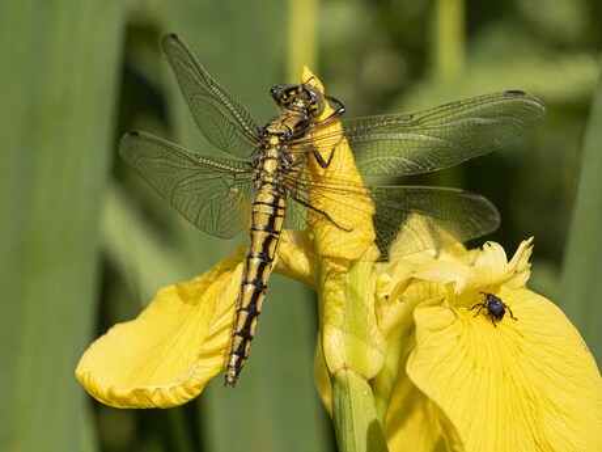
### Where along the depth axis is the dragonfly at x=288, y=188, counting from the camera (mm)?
Maybe 252 mm.

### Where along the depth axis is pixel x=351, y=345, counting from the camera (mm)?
Maybe 230 mm.

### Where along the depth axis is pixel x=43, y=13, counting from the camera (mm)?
Maybe 274 mm.

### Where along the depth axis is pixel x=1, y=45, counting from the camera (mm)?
Maybe 272 mm.

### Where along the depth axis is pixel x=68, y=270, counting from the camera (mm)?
Maybe 276 mm.

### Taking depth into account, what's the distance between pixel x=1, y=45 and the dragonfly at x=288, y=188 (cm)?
Around 5.6 cm.

